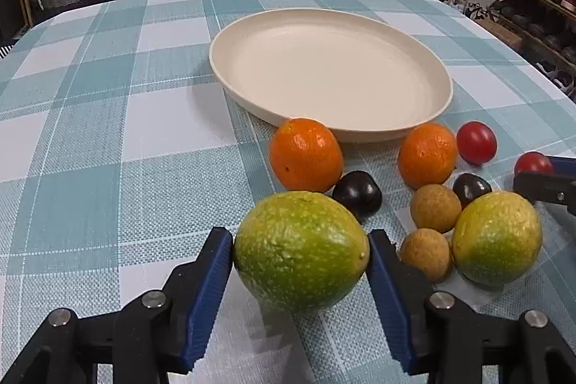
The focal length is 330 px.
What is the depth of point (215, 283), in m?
0.09
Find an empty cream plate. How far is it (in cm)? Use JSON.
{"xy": [329, 76], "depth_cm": 27.5}
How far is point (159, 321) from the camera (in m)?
0.07
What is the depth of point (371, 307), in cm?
14.2
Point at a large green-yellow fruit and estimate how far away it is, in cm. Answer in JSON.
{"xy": [302, 265], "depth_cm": 9.8}
